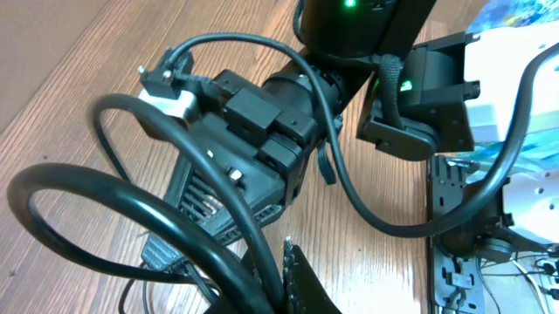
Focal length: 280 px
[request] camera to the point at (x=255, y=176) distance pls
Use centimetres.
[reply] 15.1 centimetres
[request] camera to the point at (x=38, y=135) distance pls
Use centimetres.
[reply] 49.5 centimetres
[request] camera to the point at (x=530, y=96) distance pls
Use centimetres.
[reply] 15.2 centimetres
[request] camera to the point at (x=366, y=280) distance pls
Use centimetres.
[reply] 42.6 centimetres
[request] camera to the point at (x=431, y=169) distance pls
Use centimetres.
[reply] 49.6 centimetres
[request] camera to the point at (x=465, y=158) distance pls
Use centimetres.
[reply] 50.5 centimetres
